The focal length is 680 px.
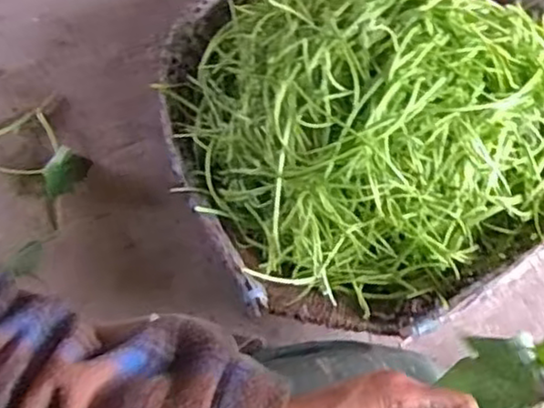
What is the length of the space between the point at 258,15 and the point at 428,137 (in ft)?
1.189

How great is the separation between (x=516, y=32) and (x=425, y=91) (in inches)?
8.80

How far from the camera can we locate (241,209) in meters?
1.034

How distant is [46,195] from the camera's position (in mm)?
1190

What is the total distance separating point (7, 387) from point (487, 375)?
0.954 feet

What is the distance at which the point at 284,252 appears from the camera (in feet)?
3.349

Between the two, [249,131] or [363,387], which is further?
[249,131]

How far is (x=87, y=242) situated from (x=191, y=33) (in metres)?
0.377

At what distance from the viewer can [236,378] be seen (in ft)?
1.313

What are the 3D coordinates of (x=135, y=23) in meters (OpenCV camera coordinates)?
(-0.259, -0.354, 1.366)

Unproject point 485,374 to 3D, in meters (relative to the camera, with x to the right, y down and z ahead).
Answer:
(0.147, 0.117, 0.464)

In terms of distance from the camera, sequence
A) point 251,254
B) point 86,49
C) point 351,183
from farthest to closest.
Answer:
point 86,49 → point 251,254 → point 351,183

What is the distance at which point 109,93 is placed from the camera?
1302 mm

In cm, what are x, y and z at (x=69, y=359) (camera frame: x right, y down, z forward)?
(-10.5, 8.2, 40.4)

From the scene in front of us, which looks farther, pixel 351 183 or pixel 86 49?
pixel 86 49

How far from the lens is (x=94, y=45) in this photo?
1.360 metres

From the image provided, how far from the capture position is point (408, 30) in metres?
0.984

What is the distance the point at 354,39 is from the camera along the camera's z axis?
39.22 inches

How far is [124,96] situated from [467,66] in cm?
64.1

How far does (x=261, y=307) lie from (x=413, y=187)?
0.266 m

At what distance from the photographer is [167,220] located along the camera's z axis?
1119mm

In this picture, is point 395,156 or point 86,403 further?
point 395,156

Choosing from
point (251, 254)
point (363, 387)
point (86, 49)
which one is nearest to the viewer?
point (363, 387)
